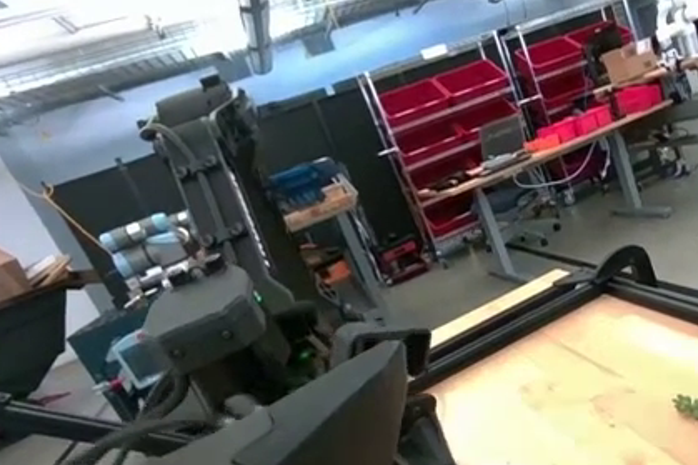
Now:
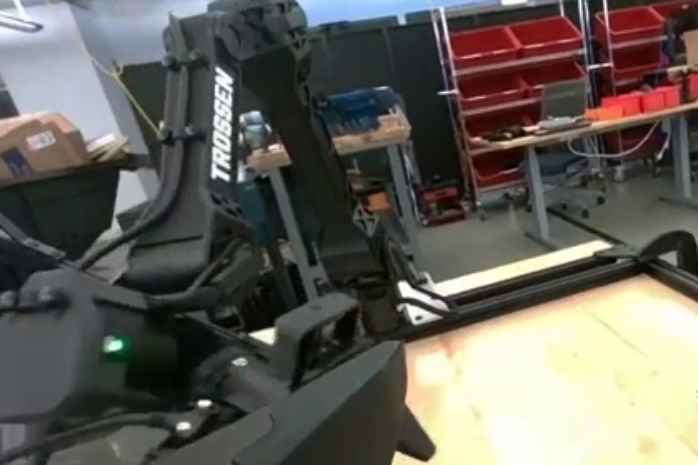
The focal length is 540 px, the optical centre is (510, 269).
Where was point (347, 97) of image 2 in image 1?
[288, 175]
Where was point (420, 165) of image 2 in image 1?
[374, 227]
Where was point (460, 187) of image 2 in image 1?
[418, 240]
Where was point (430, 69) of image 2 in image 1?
[366, 132]
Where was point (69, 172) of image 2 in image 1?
[10, 303]
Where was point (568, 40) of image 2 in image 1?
[495, 81]
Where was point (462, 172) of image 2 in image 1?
[416, 225]
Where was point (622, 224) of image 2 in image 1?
[581, 245]
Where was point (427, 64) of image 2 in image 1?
[362, 128]
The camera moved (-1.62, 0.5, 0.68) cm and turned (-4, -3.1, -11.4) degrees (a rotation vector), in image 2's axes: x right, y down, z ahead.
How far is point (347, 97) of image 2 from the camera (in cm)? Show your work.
In image 1: (288, 175)
Lens distortion: small
Corrected for the turn = (288, 175) rotated by (4, 3.1, 11.4) degrees = (344, 99)
Disparity in x = 344 - 347 = -3 px, too small to triangulate
Estimated depth ≈ 271.9 cm
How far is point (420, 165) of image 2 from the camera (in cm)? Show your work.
In image 1: (374, 227)
Lens distortion: small
Corrected for the turn = (374, 227) rotated by (4, 3.1, 11.4) degrees = (418, 167)
Disparity in x = 418 - 420 = -2 px, too small to triangulate
Estimated depth ≈ 417.3 cm
